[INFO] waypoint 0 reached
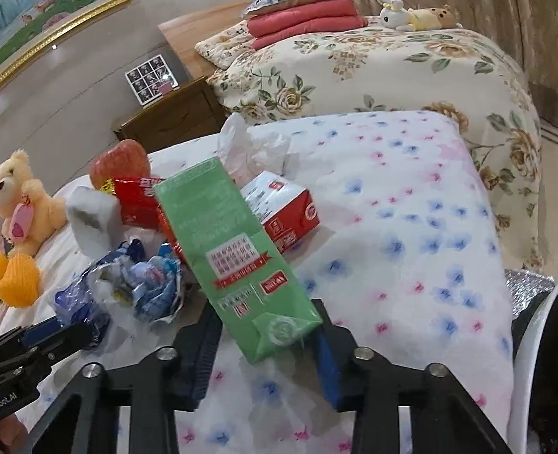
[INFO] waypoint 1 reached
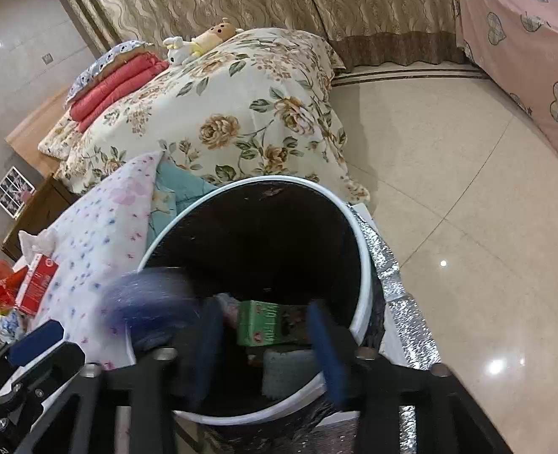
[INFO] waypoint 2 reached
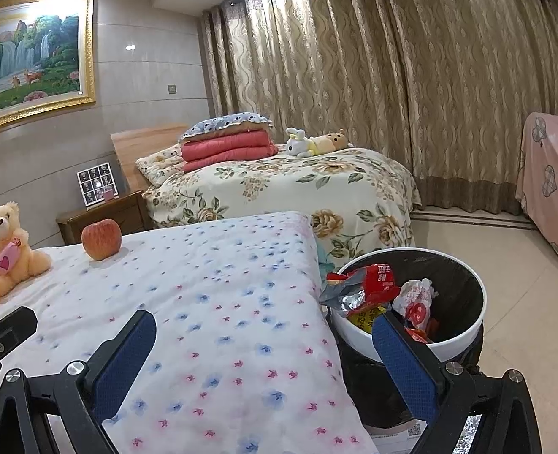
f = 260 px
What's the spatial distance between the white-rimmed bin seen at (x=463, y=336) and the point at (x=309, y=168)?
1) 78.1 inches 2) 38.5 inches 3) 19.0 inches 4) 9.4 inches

2

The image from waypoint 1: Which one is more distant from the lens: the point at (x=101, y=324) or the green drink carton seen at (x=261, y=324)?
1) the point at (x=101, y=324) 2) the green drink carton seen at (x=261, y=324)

2

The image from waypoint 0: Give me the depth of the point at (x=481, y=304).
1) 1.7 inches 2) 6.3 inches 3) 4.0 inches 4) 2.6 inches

3

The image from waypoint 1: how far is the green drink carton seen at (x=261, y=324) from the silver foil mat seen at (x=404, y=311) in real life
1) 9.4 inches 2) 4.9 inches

1

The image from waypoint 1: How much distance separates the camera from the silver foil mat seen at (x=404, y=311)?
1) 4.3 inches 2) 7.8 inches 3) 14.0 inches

3

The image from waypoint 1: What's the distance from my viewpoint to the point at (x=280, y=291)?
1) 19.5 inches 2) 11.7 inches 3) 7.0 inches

2

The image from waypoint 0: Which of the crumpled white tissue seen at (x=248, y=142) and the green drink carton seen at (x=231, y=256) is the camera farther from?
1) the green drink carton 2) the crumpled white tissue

2

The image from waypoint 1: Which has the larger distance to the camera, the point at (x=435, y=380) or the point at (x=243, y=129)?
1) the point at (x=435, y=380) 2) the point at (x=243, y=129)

2

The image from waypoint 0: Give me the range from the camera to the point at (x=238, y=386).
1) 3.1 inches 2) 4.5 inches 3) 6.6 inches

2

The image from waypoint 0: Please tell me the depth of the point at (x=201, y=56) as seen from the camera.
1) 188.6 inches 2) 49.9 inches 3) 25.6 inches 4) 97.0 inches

2

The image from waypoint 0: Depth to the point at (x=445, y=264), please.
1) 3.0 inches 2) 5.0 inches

2

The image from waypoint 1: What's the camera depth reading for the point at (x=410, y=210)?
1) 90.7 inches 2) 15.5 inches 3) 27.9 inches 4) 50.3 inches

3

